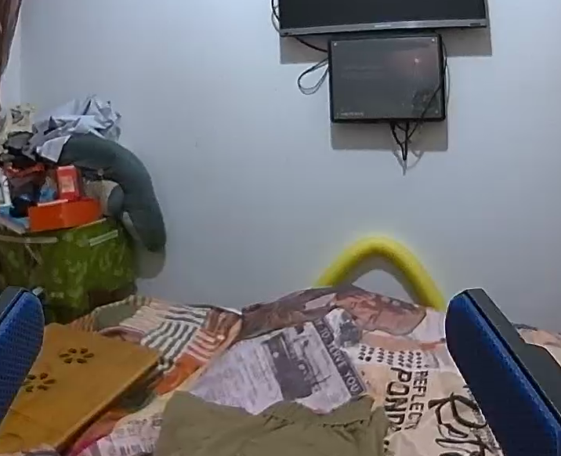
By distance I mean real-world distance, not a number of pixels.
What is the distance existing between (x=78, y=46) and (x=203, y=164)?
0.836 meters

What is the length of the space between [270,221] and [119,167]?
24.77 inches

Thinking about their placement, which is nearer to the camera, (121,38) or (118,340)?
(118,340)

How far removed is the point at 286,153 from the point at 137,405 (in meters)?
1.110

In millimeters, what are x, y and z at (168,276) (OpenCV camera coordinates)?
(-480, 214, 2044)

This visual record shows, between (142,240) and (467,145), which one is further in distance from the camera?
(142,240)

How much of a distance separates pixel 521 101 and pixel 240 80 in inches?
41.26

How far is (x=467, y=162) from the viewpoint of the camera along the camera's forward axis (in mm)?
1599

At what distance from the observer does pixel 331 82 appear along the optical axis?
161.1 cm

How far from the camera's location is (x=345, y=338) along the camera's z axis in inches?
35.91

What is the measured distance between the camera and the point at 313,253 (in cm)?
183.8

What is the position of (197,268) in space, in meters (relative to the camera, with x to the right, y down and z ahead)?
(-0.344, 0.171, 1.991)

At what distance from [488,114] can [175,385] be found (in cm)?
130.7

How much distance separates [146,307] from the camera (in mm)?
1344

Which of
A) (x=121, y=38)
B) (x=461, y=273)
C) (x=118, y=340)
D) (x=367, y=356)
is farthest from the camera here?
(x=121, y=38)

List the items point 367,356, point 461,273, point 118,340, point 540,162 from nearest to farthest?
point 367,356
point 118,340
point 540,162
point 461,273

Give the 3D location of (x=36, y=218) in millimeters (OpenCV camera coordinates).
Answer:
(-884, -16, 1605)

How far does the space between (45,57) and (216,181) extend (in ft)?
3.527

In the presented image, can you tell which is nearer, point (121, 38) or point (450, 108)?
point (450, 108)

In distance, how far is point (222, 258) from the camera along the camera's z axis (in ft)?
6.390

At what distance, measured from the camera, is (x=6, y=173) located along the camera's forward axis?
185.8cm

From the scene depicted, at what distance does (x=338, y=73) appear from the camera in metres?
1.590

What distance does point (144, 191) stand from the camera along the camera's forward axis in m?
1.868
